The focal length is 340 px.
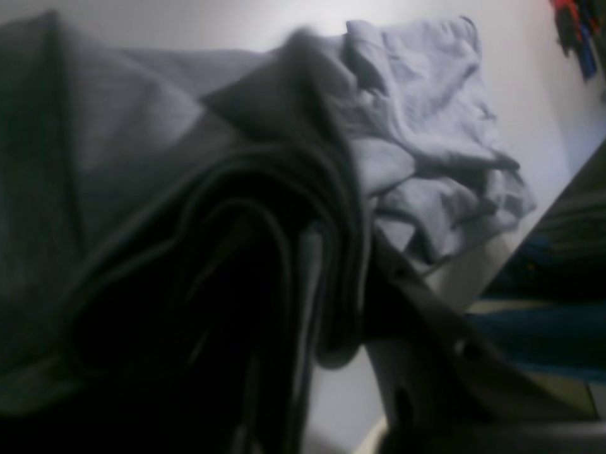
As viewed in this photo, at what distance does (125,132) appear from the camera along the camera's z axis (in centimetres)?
14.3

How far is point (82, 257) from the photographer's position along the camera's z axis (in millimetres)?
130

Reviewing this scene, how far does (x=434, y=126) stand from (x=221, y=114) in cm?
20.3

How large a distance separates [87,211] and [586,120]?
79.3cm

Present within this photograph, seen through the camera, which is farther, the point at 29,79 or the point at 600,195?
the point at 600,195

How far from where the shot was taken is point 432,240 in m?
0.26

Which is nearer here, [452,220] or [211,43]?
[211,43]

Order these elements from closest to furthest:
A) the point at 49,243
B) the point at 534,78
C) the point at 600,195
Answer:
the point at 49,243 < the point at 534,78 < the point at 600,195

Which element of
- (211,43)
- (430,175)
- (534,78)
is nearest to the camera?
(211,43)

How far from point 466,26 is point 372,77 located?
0.23 meters

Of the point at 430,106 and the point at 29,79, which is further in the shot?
the point at 430,106

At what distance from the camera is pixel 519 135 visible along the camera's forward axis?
1.353 ft

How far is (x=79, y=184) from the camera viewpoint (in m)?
0.13

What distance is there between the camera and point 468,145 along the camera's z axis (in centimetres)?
31.2

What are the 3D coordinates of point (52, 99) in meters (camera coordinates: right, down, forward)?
(-0.094, -0.048, 0.136)

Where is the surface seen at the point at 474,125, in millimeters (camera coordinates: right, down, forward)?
(175, -104, 339)

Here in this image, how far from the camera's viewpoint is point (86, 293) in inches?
4.95

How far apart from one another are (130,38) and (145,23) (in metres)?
0.01

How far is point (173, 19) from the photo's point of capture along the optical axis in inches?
7.41

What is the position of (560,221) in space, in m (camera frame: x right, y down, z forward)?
(0.650, -0.014, 0.818)

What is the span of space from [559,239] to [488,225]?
0.66m

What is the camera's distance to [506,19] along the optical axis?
0.46 m

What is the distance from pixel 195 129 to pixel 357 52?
0.483 feet
